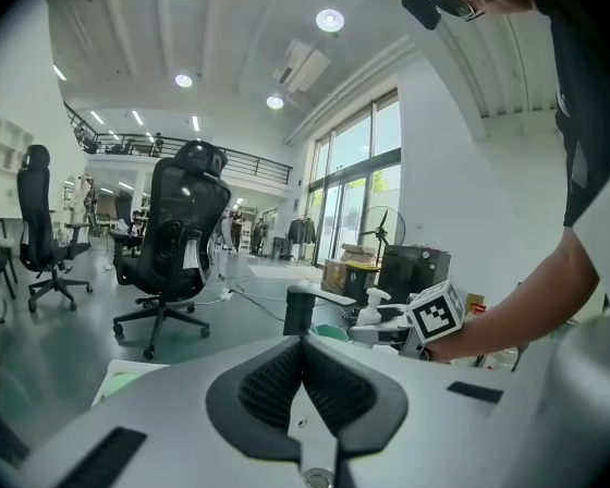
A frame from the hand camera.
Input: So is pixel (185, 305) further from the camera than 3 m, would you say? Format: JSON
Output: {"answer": false}
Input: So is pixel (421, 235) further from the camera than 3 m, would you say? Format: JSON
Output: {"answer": false}
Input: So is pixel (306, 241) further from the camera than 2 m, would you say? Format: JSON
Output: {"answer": true}
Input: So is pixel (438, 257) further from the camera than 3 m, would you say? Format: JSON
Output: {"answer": false}
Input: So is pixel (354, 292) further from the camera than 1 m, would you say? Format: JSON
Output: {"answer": true}
